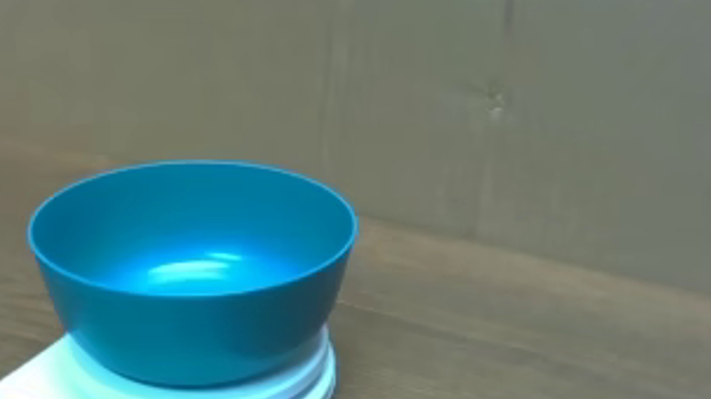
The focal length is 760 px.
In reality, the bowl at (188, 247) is 13.5 cm wide.
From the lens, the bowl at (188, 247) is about 47.1 cm away.
